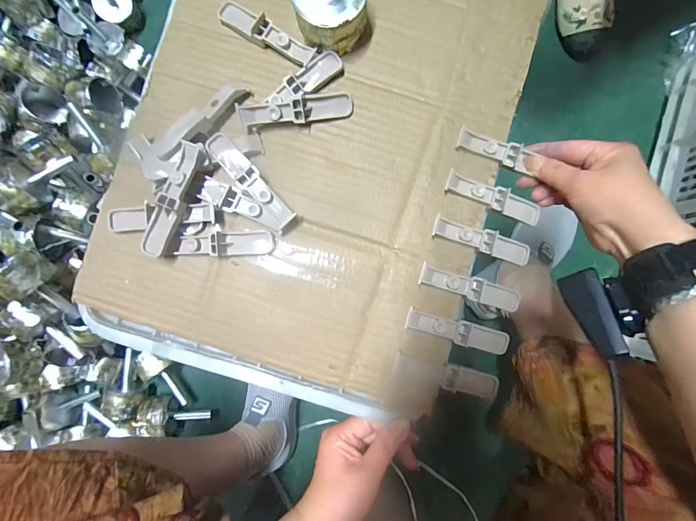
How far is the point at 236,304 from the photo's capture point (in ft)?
1.06

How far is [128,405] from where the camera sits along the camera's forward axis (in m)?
0.57

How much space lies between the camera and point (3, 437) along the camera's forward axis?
590 mm

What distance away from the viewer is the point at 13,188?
1.557 ft

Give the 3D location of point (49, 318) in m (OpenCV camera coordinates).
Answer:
(-0.412, 0.081, 0.500)

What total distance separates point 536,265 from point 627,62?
1.552 ft

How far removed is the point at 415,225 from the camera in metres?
0.32

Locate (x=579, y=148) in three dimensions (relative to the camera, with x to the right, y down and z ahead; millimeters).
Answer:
(201, -98, 307)

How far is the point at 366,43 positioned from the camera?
0.33m

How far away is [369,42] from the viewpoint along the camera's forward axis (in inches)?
13.09

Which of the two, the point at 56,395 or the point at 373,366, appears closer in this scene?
the point at 373,366

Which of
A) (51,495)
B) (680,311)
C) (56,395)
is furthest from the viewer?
(56,395)

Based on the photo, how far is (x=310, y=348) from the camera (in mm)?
319

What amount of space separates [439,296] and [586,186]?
0.476 feet

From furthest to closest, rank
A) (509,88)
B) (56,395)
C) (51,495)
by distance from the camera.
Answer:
(56,395), (509,88), (51,495)

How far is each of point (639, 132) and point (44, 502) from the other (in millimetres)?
908

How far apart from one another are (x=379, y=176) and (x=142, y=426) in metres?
0.54

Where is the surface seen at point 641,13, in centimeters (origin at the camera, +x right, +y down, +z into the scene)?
(52.4, -44.0, 62.8)

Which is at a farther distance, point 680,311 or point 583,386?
point 583,386

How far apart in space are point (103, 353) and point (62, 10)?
0.58m

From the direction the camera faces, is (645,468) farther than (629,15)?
No

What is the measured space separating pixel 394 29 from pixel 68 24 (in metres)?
0.63

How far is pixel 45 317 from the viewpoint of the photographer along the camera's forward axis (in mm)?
497
